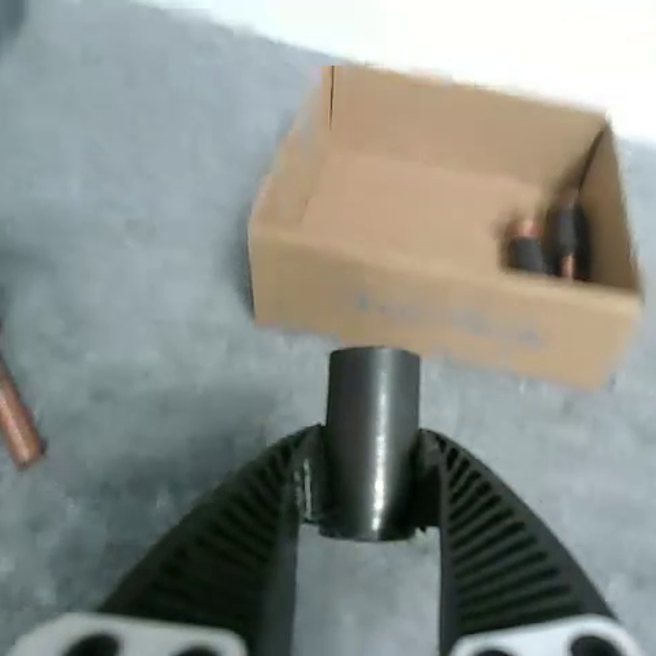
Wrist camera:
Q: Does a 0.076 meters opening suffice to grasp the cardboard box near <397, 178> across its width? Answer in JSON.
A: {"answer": false}
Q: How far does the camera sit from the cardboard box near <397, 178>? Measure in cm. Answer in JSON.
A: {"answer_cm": 35.4}
